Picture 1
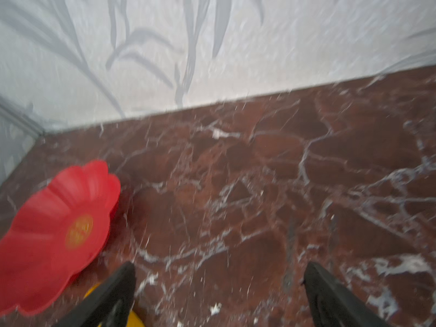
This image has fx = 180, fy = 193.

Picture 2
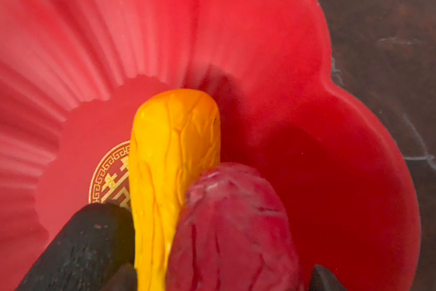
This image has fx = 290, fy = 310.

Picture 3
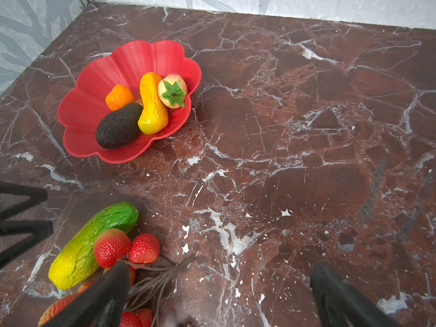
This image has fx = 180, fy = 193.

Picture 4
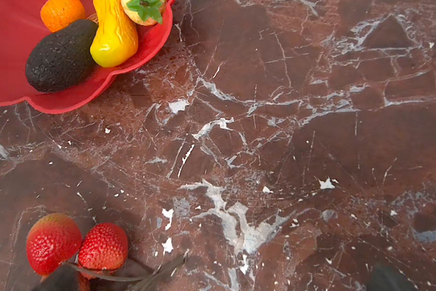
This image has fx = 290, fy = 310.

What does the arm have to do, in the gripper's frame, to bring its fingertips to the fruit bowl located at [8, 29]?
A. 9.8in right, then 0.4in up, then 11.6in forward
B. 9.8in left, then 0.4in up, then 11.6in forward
B
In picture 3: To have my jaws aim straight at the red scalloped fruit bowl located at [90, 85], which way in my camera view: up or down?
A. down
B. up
B
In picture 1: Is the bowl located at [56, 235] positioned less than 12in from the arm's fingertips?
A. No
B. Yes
A
